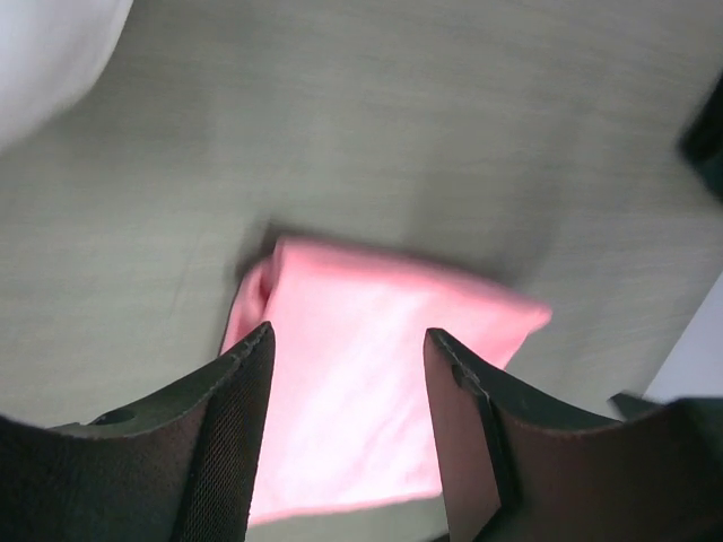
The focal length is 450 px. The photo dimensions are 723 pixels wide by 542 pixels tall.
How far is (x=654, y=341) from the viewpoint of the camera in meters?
0.572

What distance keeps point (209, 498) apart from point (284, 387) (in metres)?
0.209

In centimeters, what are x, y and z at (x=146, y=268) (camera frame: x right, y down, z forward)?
(-10.4, -0.3, 21.1)

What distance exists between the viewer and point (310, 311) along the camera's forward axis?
0.848 feet

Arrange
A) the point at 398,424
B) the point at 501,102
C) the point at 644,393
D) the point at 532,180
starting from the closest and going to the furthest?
the point at 501,102 < the point at 532,180 < the point at 398,424 < the point at 644,393

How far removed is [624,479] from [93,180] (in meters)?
0.205

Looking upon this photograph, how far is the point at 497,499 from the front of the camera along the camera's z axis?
73 millimetres

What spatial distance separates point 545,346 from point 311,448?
250mm

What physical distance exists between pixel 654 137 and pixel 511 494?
0.384m

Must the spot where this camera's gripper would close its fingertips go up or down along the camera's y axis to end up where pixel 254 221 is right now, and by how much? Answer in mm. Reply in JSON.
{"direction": "up", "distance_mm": 45}

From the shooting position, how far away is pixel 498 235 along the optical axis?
1.055ft

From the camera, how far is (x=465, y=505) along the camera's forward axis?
0.308ft

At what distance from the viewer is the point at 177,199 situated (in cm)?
20.3

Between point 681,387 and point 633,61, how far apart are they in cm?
53.6

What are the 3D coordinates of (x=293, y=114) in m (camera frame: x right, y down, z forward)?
(-0.033, -0.075, 0.210)

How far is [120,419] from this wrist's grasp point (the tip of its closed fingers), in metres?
0.089

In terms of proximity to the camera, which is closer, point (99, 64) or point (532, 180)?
point (99, 64)

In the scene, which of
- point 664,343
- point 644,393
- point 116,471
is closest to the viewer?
point 116,471

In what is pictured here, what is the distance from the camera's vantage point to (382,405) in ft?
1.117

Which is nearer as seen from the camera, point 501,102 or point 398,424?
point 501,102

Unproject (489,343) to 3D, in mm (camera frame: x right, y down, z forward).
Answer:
(97, 54, 339)

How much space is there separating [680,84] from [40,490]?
1.430ft

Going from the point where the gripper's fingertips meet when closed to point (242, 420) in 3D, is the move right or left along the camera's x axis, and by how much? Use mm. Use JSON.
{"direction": "left", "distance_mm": 24}

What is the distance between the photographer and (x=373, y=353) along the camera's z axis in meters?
0.305

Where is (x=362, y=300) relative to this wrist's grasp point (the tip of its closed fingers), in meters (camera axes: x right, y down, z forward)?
(0.003, -0.002, 0.121)

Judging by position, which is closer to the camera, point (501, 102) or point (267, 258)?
point (267, 258)

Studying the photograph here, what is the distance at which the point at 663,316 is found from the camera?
54.5cm
